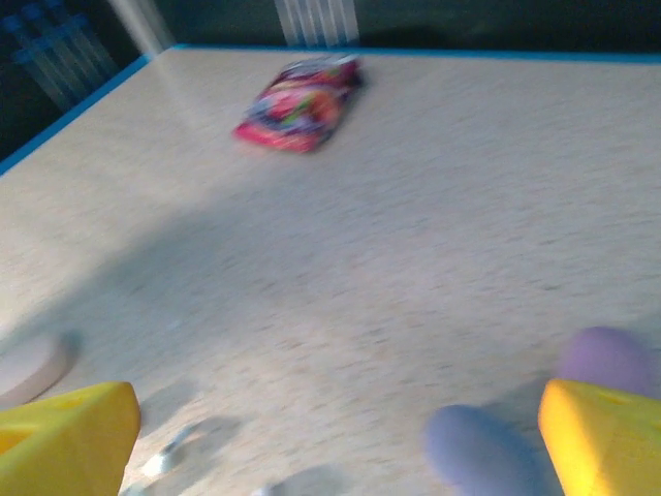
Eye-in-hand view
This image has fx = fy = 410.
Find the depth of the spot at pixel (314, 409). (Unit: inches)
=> The spot at pixel (314, 409) sits about 10.1 inches away.
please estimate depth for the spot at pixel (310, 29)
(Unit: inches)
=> It's roughly 23.4 inches from the lens.
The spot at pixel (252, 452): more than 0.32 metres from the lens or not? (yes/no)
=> No
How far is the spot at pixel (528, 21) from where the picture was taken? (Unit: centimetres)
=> Its depth is about 44.8 centimetres.
